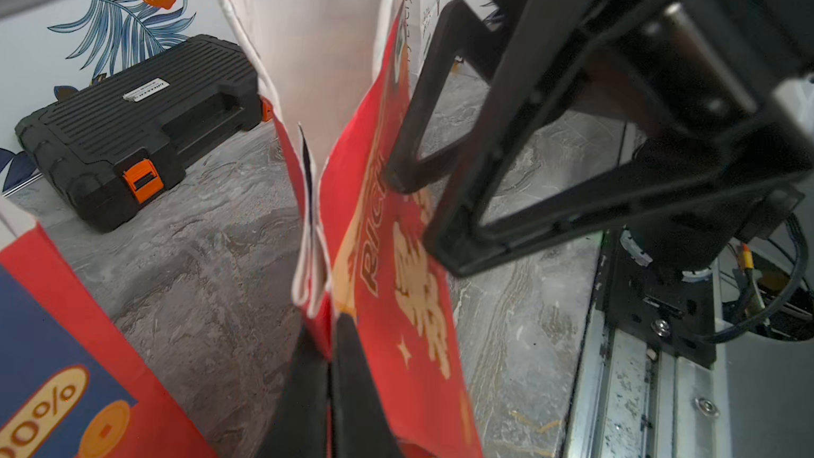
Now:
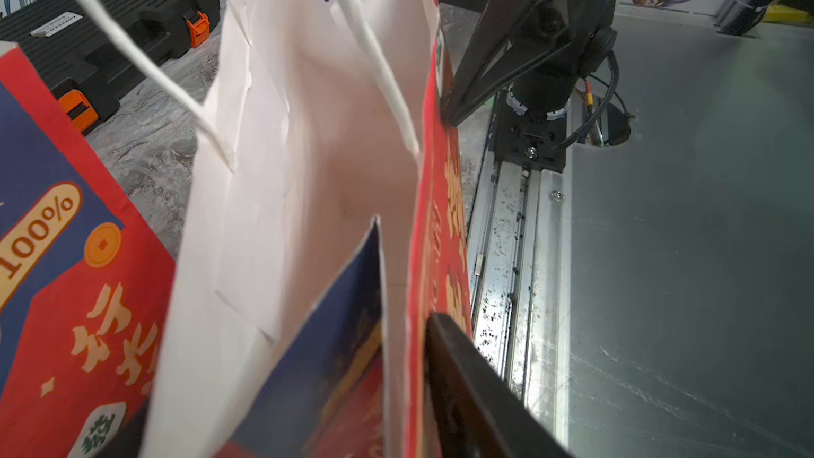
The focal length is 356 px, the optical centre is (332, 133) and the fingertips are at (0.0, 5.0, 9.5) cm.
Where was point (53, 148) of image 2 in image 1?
[61, 330]
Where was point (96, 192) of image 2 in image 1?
[108, 368]
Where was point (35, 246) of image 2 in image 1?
[16, 454]
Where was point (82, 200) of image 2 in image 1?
[88, 383]
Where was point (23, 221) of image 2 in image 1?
[7, 428]
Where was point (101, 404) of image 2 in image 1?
out of view
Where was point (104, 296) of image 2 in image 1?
out of view
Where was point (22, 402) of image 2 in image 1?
out of view
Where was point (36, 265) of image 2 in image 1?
out of view
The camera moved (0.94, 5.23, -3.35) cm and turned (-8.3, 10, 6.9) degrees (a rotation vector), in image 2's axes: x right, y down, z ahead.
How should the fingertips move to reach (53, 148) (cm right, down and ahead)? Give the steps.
Match in image 1: (61, 330)
Lens distortion: small
Without the rotation = (61, 330) rotated by (8.3, -10, -6.9) degrees = (2, 328)
Parallax in y = 328 − 148 = 180 px
Pixels from centre = 328 − 133 = 195 px
Depth = (focal length × move down − pixels from centre × move ahead) ÷ parallax = (356 × 5.23 − 195 × (-3.35)) ÷ 180 = (1861.88 − (-653.25)) ÷ 180 = 2515.13 ÷ 180 = 14.0 cm
Right of the camera = (x − centre x) × depth ÷ focal length = (53 − 332) × 14.0 ÷ 356 = -11.0 cm
Down from the camera = (y − centre y) × depth ÷ focal length = (148 − 133) × 14.0 ÷ 356 = 0.6 cm
From the fingertips = (right, down, depth) − fingertips = (-11.0, 0.6, 14.0) − (0.0, 5.0, 9.5) = (-11.0, -4.4, 4.5) cm
Between the fingers? no
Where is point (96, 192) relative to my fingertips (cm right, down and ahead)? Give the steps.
Match in image 1: (108, 368)
Lens distortion: small
Without the rotation = (108, 368) rotated by (8.3, -10, -6.9) degrees = (66, 352)
Parallax in y = 352 − 192 = 160 px
Pixels from centre = 352 − 133 = 219 px
Depth = (focal length × move down − pixels from centre × move ahead) ÷ parallax = (356 × 5.23 − 219 × (-3.35)) ÷ 160 = (1861.88 − (-733.65)) ÷ 160 = 2595.53 ÷ 160 = 16.2 cm
Right of the camera ≈ -10.7 cm
Down from the camera ≈ 2.5 cm
From the fingertips = (right, down, depth) − fingertips = (-10.7, 2.5, 16.2) − (0.0, 5.0, 9.5) = (-10.7, -2.5, 6.7) cm
Between the fingers? no
